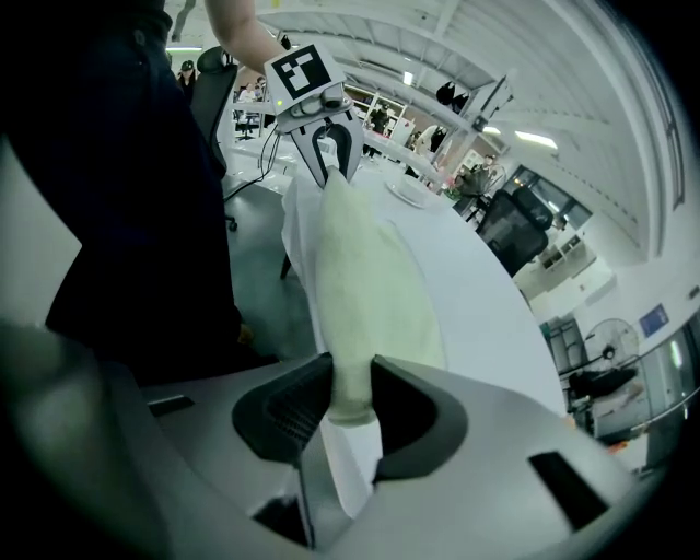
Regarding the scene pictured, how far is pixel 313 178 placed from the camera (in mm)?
344

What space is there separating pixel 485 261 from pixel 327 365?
0.554 metres

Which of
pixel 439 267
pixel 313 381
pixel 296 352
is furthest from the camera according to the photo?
pixel 296 352

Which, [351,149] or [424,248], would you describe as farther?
[424,248]

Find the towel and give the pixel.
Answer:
(365,278)

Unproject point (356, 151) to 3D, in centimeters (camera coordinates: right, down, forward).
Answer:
(0.6, -17.9, 20.4)

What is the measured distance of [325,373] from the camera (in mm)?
87

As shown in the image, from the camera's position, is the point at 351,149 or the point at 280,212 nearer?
the point at 351,149

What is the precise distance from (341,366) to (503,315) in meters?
0.423

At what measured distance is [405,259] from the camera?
10.04 inches

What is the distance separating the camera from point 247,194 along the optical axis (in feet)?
4.304

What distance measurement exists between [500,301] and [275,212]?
5.016 ft

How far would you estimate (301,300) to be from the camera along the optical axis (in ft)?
3.140

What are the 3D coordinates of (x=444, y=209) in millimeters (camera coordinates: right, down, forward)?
(356, -257, 559)

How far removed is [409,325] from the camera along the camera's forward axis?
18.4 cm

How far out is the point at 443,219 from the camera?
48.2cm

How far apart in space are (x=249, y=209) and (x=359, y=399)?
1.558 metres

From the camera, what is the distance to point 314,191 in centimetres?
31.2
